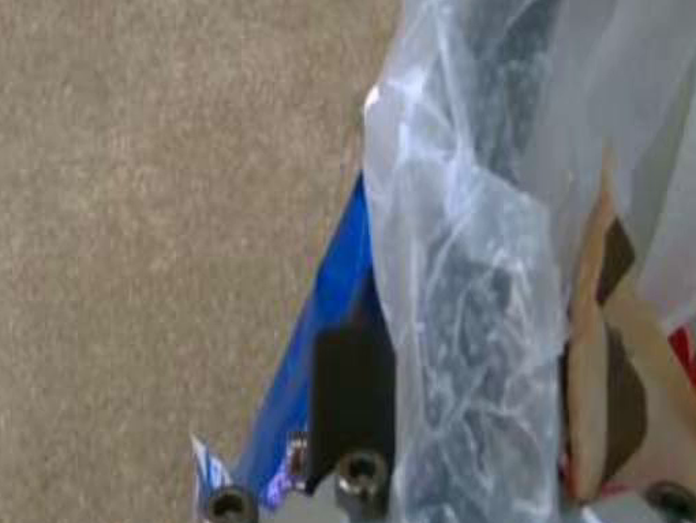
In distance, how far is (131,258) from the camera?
48.1 cm

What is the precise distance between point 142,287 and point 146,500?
0.115 metres

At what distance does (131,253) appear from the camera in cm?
48.2

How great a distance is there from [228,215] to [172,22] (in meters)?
0.143

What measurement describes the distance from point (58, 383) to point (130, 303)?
2.47 inches

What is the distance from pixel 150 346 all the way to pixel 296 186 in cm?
14.1

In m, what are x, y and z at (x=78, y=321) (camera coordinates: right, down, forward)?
(-0.188, 0.031, 0.461)

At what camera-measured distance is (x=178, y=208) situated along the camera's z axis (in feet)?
1.636

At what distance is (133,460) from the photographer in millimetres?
432

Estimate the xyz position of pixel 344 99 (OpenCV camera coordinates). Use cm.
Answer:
(-0.3, -9.7, 54.2)

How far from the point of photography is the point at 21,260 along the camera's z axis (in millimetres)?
472

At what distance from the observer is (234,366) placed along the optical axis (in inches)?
18.17

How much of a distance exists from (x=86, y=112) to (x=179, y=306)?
146 millimetres

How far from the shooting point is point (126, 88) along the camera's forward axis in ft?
1.740

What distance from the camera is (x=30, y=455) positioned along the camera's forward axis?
426 millimetres

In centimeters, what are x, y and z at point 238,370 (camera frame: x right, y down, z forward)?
(-7.7, 5.7, 46.1)

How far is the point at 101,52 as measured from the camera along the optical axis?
539 mm
